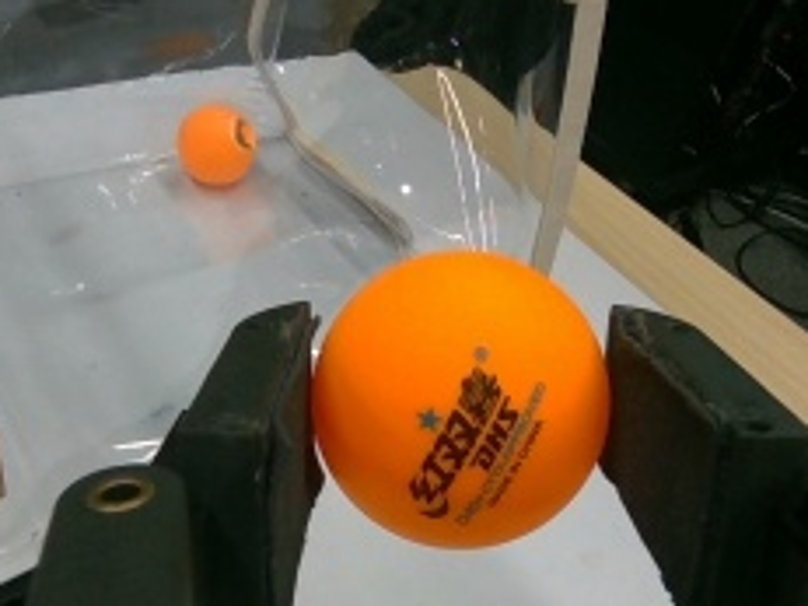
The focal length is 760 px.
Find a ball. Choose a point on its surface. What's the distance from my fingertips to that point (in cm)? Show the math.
Where the fingertips would meet: pixel (457, 379), depth ≈ 11.2 cm
Ball: pixel (215, 134), depth ≈ 37.9 cm
Ahead = object depth − fingertip depth = 37.9 − 11.2 = 26.7 cm
Right of the fingertips ≈ -9.9 cm
Down from the fingertips ≈ -10.2 cm
Straight-line distance = √(ahead² + right² + down²) = √(26.7² + (-9.9)² + (-10.2)²) = 30.2 cm
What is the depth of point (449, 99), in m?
0.512
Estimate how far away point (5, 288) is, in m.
0.320
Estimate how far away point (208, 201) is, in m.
0.388
